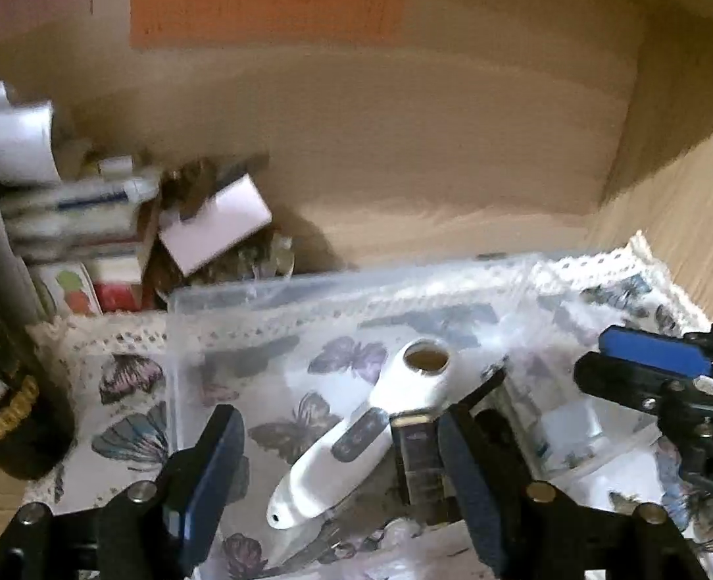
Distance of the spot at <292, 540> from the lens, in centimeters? 17.2 centimeters
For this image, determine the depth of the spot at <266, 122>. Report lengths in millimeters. 291 millimeters
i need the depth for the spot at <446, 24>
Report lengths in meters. 0.280 meters
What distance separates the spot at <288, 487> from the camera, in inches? 7.0 inches
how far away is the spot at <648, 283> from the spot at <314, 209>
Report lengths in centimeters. 38.7 centimeters
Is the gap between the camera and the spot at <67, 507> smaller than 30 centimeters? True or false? true
